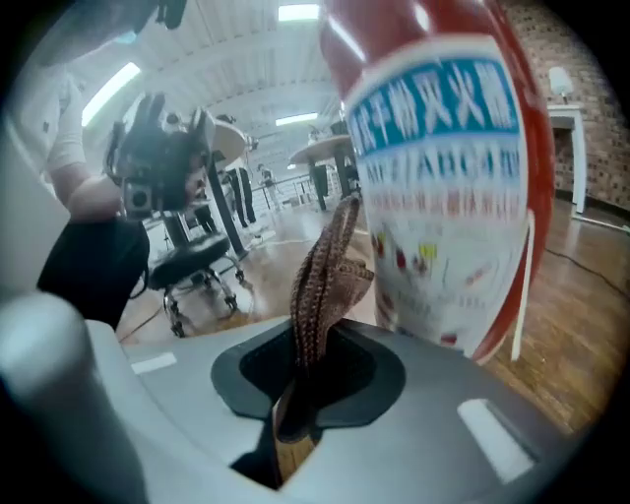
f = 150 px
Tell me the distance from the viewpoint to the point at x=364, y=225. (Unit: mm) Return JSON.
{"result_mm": 846}
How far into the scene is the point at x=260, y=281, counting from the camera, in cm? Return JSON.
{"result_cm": 56.0}
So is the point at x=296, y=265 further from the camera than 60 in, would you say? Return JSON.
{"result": false}
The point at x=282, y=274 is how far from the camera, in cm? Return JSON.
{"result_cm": 57.2}
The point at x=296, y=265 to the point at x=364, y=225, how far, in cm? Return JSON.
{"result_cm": 48.2}
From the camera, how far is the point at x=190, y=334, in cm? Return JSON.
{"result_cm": 34.4}
